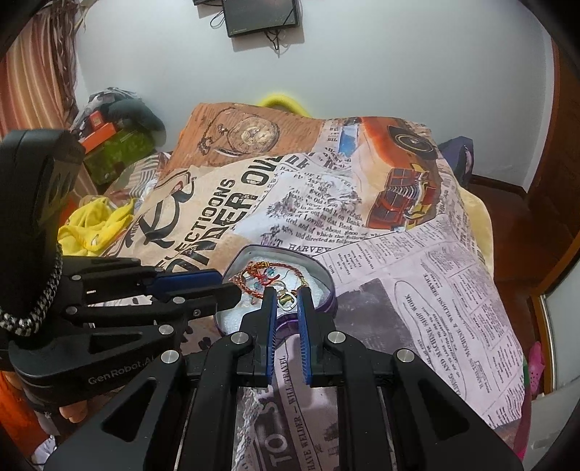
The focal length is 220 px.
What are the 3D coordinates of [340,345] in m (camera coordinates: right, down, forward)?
(0.021, 0.039, 0.073)

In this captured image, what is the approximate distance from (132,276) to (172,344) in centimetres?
6.9

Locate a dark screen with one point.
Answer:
(261, 16)

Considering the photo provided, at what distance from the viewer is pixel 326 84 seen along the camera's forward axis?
1.027m

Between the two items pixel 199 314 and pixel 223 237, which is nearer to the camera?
pixel 199 314

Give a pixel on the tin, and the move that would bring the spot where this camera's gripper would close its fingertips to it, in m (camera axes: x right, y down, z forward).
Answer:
[282, 253], offset (-0.001, -0.024, 0.080)

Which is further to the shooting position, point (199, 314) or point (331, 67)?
point (331, 67)

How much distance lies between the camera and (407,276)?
0.191 m

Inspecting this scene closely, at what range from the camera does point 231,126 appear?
523 mm

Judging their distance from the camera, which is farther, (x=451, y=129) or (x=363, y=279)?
(x=451, y=129)

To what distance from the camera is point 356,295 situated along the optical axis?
0.191 meters

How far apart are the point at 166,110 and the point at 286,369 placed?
5.696 feet

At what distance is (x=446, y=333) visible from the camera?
0.464ft

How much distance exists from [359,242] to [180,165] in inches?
18.81

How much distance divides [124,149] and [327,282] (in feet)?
5.441

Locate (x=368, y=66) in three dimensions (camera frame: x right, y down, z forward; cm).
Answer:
(47.0, -94.6, 88.8)

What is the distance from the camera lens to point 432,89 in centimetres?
85.7

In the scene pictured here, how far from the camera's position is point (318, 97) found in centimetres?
109.9

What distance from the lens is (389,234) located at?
0.246 m

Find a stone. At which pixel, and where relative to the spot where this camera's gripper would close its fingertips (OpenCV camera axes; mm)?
(286, 302), offset (2, 13, 42)
